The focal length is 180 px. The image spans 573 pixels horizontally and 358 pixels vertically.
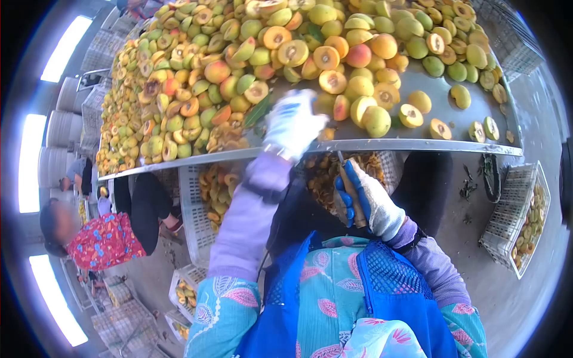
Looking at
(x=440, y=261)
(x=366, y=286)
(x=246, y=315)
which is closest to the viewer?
(x=366, y=286)

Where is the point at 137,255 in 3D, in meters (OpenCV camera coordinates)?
(-0.891, 0.404, 0.688)

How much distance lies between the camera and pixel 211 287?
0.208 metres

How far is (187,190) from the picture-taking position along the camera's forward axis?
0.714m

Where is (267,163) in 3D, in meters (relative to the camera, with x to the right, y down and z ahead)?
(-0.040, -0.031, 0.266)

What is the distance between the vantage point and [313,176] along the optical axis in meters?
0.772

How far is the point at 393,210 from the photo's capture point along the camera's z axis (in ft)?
0.836

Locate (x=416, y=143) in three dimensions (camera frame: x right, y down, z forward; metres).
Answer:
(0.237, -0.079, 0.295)

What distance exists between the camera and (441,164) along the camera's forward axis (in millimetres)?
322

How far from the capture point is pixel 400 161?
0.457m

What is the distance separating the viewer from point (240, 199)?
27.9 cm

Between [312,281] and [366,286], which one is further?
[312,281]

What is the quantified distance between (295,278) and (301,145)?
0.194 metres

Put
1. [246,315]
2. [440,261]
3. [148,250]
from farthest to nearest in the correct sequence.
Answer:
1. [148,250]
2. [440,261]
3. [246,315]

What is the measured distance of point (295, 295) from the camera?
177mm

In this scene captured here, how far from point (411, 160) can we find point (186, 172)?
84.5cm

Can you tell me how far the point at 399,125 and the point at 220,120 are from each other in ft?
1.453

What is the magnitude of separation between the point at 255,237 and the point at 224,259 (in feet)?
0.205

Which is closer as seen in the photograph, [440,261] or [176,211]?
[440,261]

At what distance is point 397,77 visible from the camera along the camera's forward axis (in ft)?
1.039

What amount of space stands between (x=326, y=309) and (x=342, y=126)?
0.359m

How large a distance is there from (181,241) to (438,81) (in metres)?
1.523
